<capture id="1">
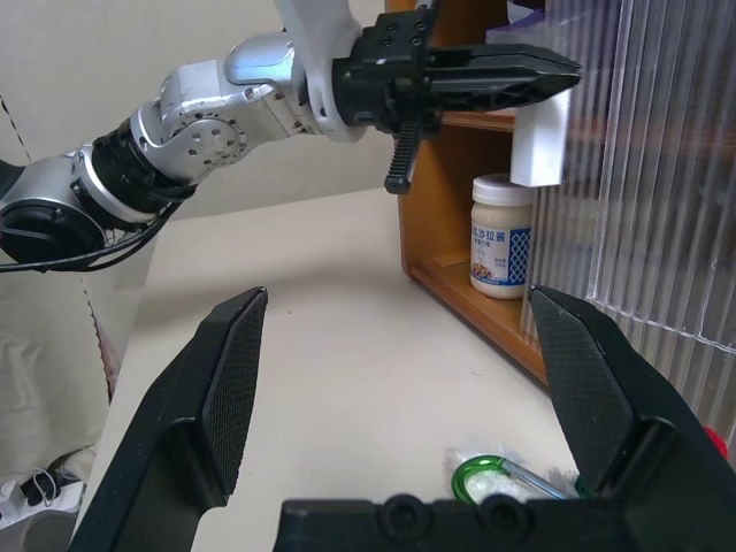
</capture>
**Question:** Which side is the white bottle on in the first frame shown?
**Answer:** Right.

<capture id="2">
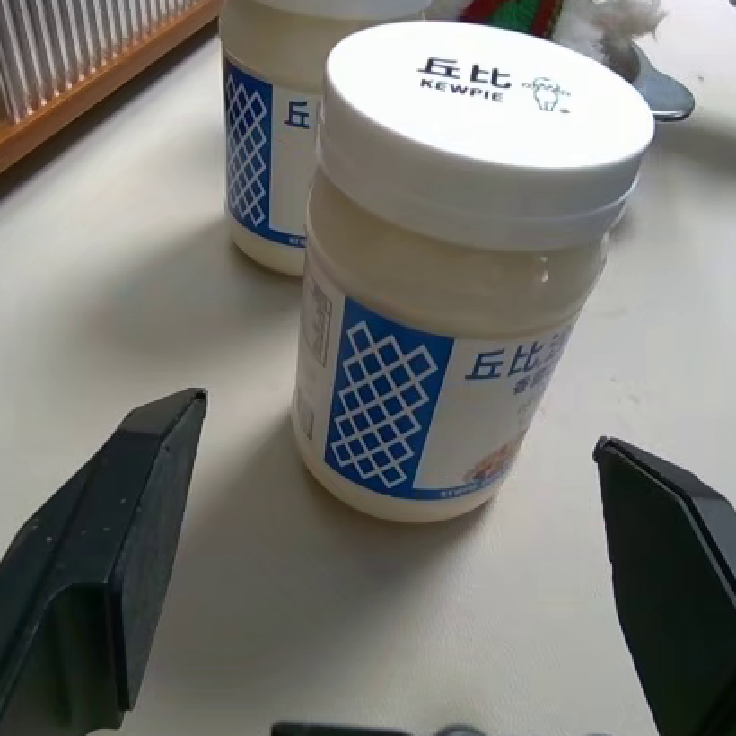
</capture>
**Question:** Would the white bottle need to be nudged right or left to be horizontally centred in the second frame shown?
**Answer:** Left.

